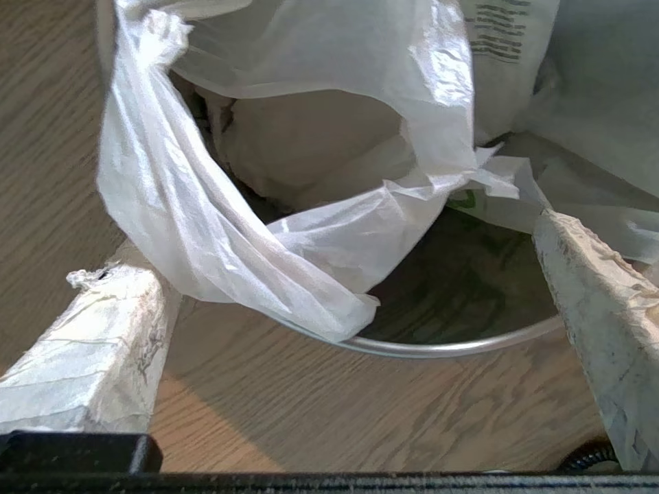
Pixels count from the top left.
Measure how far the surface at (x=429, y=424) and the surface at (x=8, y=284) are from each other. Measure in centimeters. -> Close to 51.4 cm.
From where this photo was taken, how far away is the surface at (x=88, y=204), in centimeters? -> 43.0 cm, roughly.
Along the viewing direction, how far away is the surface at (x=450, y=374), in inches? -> I'd estimate 22.6 in.
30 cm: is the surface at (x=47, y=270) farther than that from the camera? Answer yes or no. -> Yes
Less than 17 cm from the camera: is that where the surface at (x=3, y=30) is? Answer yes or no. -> No
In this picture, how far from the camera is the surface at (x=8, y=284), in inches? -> 17.1 in.
